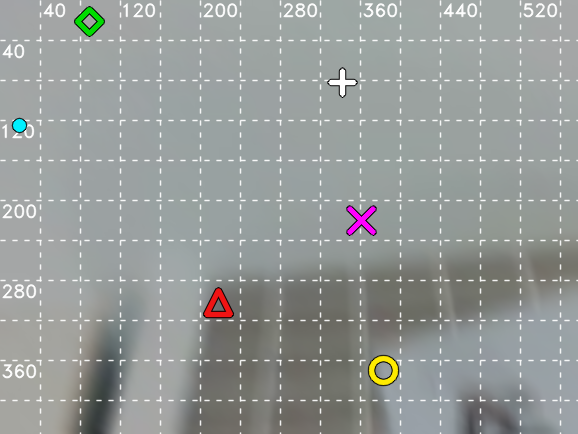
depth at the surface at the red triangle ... 23.2 in
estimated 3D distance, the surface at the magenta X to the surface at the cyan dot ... 7.7 in
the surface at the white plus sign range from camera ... 21.7 in
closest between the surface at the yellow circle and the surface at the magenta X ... the surface at the yellow circle
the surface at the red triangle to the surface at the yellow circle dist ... 4.8 in
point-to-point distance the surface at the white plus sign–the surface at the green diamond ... 5.3 in
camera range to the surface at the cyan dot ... 21.7 in
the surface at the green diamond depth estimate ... 20.5 in
